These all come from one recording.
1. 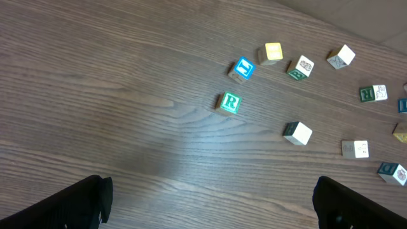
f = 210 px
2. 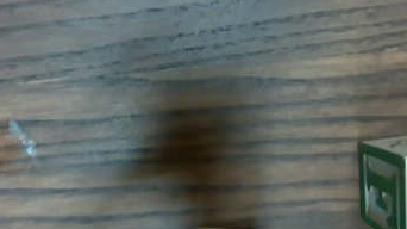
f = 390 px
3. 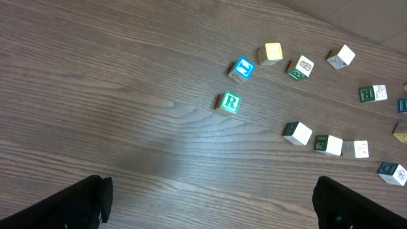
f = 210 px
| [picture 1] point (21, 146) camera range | 29 cm |
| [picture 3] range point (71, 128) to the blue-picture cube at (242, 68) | 28 cm |
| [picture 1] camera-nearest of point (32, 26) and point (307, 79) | point (32, 26) |
